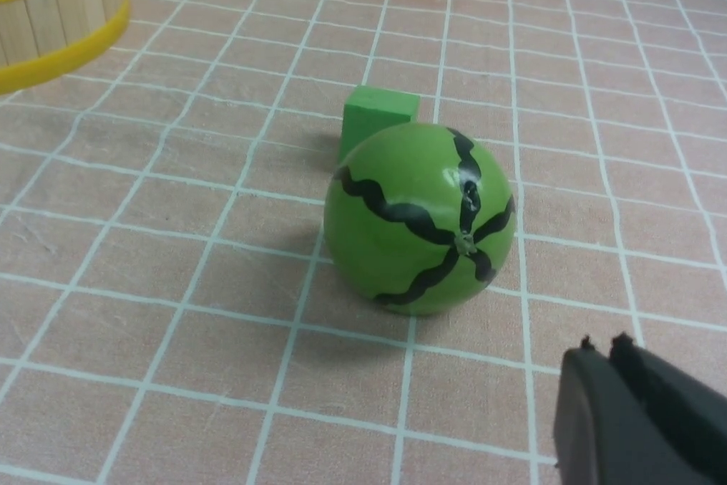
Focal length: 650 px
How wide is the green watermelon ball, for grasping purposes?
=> Somewhere near 7 cm.
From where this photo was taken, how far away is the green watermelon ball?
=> Estimated at 23 cm.
